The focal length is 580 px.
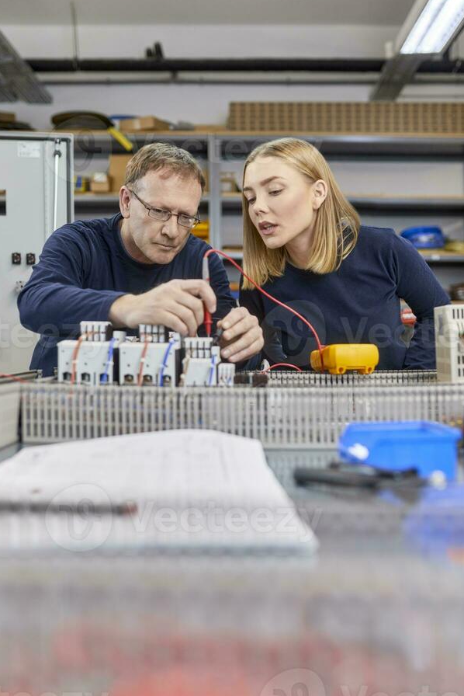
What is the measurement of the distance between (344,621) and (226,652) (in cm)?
8

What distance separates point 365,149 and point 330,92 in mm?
601

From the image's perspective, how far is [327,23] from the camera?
4.55m

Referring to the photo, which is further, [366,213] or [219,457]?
[366,213]

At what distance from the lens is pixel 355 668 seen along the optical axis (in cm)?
40

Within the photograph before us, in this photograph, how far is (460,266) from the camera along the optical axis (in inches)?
176

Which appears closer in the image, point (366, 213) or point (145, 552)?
point (145, 552)

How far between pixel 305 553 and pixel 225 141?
13.1 ft

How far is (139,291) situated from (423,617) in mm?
1453

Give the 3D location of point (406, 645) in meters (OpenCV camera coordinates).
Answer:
(0.12, 0.21, 0.40)

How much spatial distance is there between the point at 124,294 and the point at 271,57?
13.3 feet

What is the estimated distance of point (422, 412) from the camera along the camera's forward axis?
0.81 meters

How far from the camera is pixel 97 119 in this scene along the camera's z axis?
12.7 ft

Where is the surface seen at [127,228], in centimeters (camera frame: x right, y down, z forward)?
(-32, -37, 177)

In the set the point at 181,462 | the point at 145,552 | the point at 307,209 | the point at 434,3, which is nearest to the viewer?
the point at 145,552

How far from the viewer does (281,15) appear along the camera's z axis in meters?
4.36

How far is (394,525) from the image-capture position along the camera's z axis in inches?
18.1

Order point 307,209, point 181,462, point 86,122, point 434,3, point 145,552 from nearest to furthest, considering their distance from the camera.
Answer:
point 145,552
point 181,462
point 307,209
point 434,3
point 86,122

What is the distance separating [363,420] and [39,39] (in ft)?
15.6

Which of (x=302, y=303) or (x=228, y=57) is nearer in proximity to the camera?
(x=302, y=303)

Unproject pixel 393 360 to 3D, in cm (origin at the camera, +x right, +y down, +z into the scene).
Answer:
(45, 4, 160)

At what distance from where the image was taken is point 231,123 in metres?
3.97

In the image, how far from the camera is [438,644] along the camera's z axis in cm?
40
